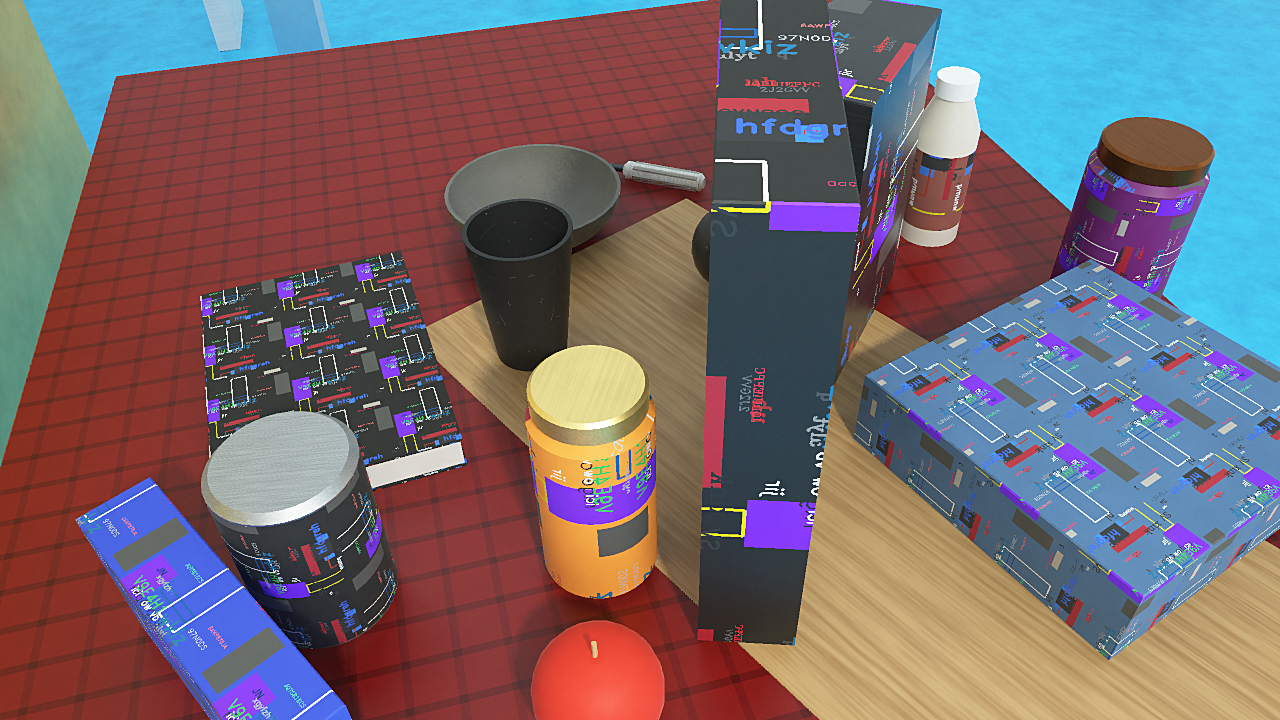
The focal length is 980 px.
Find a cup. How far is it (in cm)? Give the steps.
Position in the image: (524, 283)
Opposite edges: (480, 296), (570, 269)
Span in the image = √((570 − 480)² + (296 − 269)²) = 94 px
Real span ≈ 6.1 cm
Depth = focal length × real span ÷ span in the image = 980 × 6.1 ÷ 94 = 63.6 cm
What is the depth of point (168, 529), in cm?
46.4
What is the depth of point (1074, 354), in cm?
59.5
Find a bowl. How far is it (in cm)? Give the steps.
Position in the image: (539, 179)
Opposite edges: (451, 178), (617, 203)
Span in the image = √((617 − 451)² + (203 − 178)²) = 168 px
Real span ≈ 13.6 cm
Depth = focal length × real span ÷ span in the image = 980 × 13.6 ÷ 168 = 79.3 cm
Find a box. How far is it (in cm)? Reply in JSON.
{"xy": [1088, 447], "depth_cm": 53.7}
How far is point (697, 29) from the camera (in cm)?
110.0
